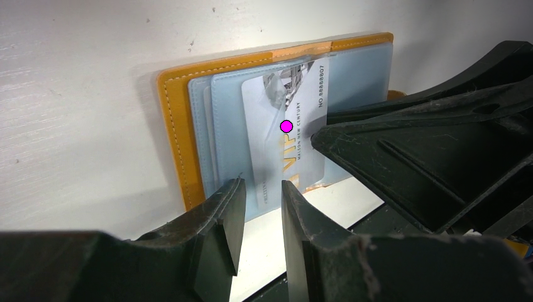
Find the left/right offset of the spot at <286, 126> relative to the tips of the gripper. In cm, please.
right by 1.3

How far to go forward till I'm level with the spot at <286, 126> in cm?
2.4

